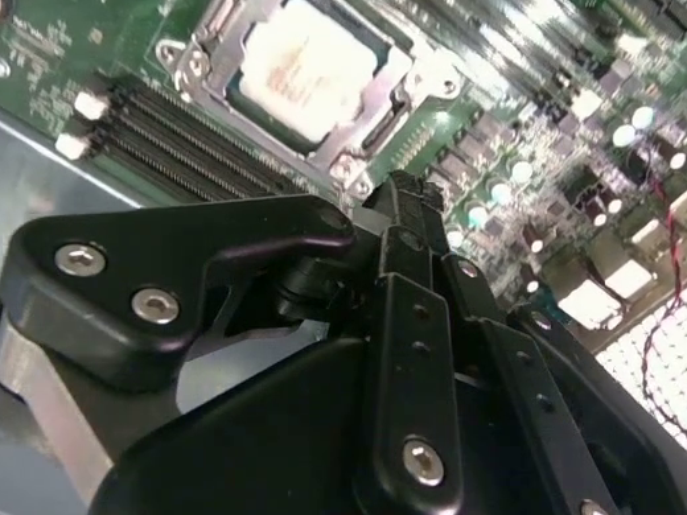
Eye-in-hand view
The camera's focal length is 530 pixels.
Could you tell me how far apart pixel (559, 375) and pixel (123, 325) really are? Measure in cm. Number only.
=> 8.1
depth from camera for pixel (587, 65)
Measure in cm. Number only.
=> 18.0
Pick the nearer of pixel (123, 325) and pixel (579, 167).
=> pixel (123, 325)
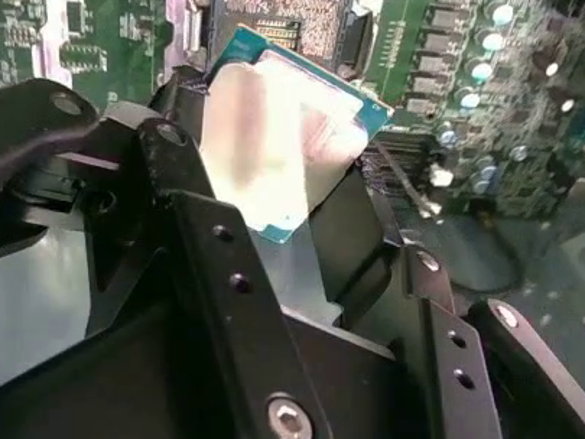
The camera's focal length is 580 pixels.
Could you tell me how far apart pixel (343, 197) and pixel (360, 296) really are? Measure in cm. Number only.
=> 3.2
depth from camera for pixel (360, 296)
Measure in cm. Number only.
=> 12.6
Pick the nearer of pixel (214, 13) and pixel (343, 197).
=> pixel (343, 197)
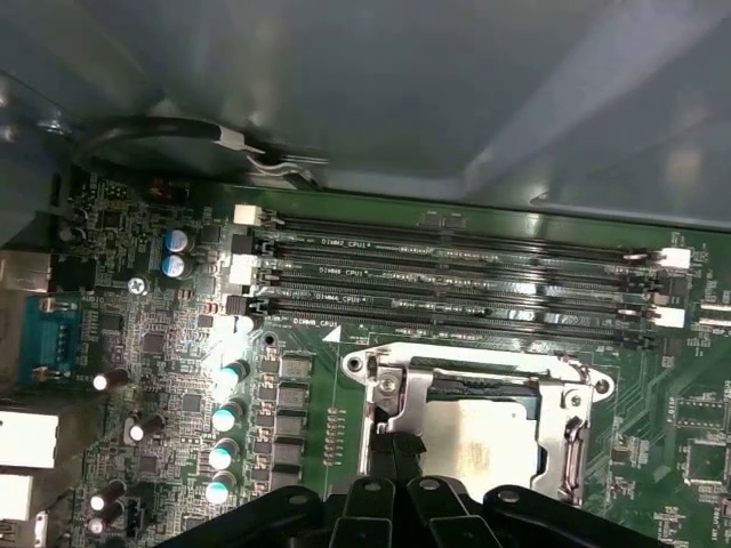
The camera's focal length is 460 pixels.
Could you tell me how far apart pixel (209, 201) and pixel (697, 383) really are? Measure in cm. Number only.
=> 19.8
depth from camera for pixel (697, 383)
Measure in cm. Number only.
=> 17.2
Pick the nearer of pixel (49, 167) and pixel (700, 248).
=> pixel (49, 167)
